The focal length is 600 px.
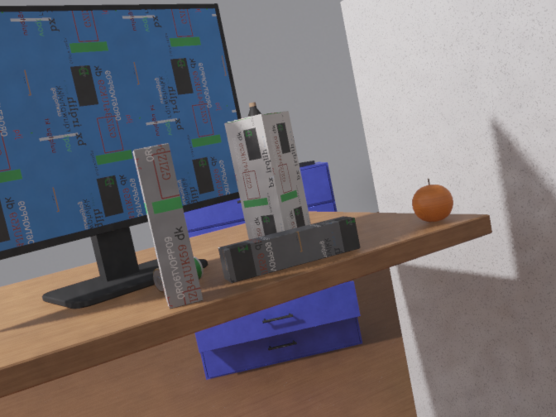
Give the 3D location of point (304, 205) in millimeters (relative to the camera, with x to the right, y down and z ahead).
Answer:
(40, -4, 912)

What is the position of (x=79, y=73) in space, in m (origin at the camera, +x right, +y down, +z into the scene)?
(-0.297, -0.202, 0.899)

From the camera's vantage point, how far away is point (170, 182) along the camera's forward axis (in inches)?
27.42

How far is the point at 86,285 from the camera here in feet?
3.036

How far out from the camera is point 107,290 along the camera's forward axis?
2.778 feet

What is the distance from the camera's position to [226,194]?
3.447ft

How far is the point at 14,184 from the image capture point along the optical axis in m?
0.837

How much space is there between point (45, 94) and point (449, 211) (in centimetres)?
61.9

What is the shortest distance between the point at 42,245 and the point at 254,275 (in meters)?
0.314

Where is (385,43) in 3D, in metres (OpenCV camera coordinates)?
(0.253, -0.390, 1.417)

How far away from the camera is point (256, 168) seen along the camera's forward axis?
0.869m

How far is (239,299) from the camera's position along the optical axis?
0.716 meters

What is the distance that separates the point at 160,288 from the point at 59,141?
0.268 metres

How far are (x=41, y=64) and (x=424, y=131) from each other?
83.7 centimetres

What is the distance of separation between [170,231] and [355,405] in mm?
1520

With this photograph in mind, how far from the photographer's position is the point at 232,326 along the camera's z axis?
2389 millimetres

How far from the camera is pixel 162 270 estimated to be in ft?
2.294
